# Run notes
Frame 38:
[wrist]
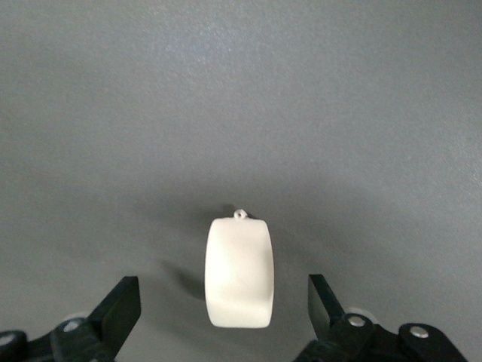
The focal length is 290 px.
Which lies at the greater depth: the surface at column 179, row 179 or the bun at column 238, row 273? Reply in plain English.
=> The farther one is the surface at column 179, row 179.
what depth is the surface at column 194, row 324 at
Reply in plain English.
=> 8 inches, roughly.
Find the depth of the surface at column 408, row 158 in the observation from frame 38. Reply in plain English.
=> Estimated at 7 inches.
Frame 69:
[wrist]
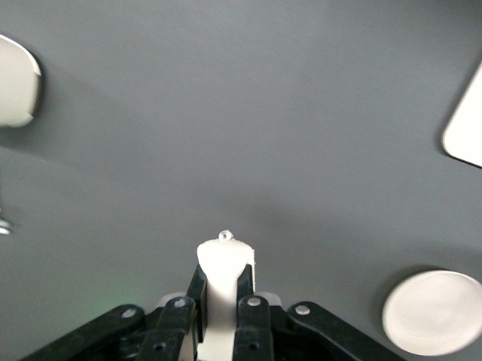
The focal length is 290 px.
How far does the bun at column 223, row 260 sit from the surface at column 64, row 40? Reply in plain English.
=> Somewhere around 20 inches.
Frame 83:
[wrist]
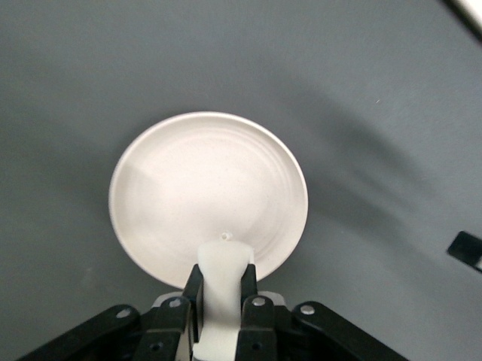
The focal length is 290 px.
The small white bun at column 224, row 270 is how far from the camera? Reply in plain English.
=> About 6 inches.
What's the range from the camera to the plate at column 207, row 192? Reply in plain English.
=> 12 inches.
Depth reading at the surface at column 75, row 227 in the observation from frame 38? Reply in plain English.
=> Its depth is about 7 inches.
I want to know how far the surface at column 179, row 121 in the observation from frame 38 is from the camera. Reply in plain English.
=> About 7 inches from the camera.
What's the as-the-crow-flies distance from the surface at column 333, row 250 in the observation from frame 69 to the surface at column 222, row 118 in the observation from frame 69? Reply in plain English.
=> Around 13 inches, point to point.
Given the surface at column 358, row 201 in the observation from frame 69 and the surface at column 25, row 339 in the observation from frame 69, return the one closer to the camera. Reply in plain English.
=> Looks like the surface at column 358, row 201 in the observation from frame 69.
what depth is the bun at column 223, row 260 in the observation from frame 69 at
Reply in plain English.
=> Maybe 6 inches.
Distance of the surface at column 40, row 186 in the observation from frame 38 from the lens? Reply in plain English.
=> Looks like 7 inches.
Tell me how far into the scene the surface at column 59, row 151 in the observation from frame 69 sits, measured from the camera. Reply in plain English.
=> It's 21 inches away.
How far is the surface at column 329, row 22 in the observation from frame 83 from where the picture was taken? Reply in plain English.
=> Estimated at 11 inches.
